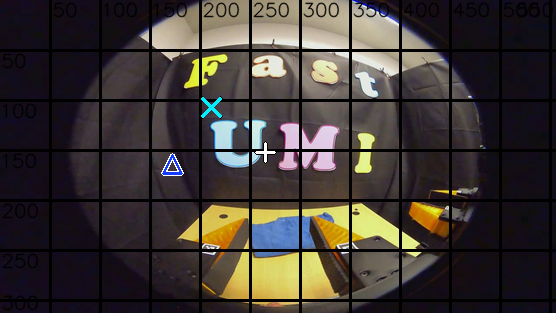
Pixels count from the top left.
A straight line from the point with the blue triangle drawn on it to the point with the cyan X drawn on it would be 53.4 centimetres long.
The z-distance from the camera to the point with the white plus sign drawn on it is 81.5 centimetres.
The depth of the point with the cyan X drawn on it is 74.8 centimetres.
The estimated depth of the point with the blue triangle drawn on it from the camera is 78.1 centimetres.
